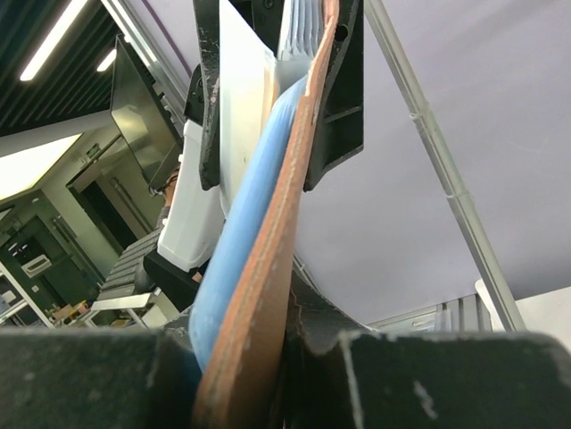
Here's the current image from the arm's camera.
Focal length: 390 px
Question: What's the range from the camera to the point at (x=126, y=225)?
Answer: 4.74 meters.

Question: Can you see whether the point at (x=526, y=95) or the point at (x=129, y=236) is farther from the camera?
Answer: The point at (x=129, y=236).

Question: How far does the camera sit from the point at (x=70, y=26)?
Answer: 2.89 meters.

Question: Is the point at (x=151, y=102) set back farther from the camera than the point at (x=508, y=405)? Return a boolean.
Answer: True

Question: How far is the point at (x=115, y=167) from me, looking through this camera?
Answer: 4.68 meters.

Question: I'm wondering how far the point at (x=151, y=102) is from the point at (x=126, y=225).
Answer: 4.54 meters.

